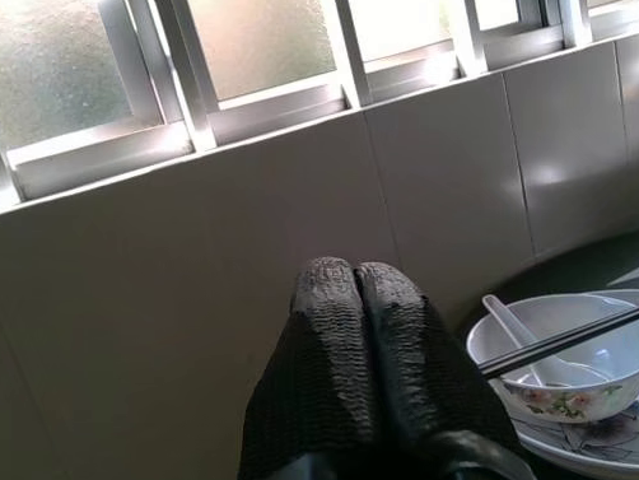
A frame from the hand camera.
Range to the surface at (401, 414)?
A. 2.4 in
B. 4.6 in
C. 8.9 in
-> A
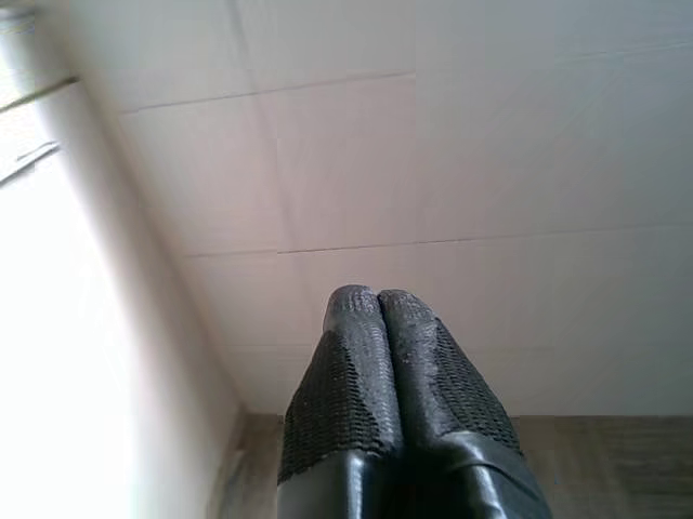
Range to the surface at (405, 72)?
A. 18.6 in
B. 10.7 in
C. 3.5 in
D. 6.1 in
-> A
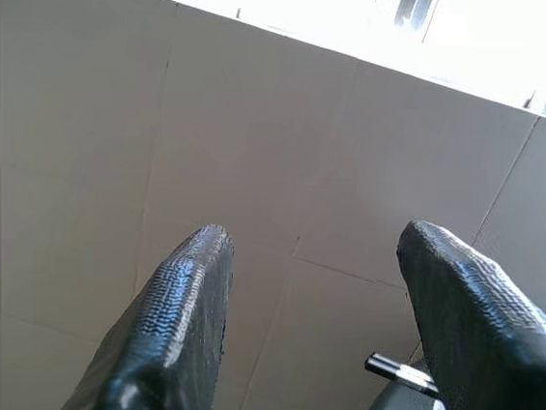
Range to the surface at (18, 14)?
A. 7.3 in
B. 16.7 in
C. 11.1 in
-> B
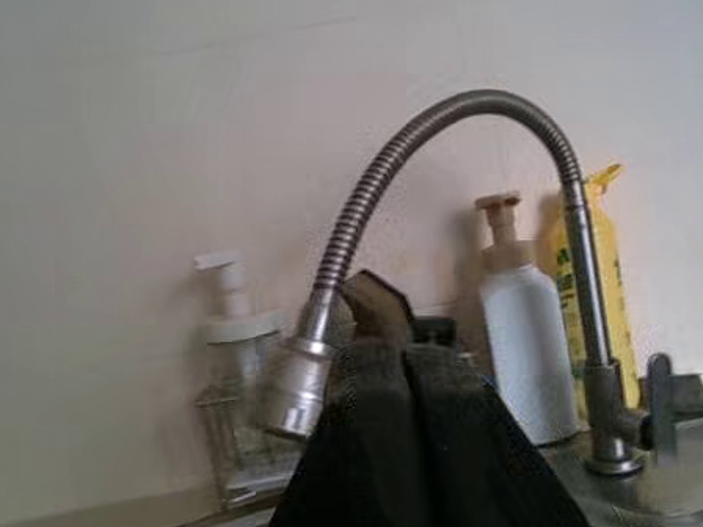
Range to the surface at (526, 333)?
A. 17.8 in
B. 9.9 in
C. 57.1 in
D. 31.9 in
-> A
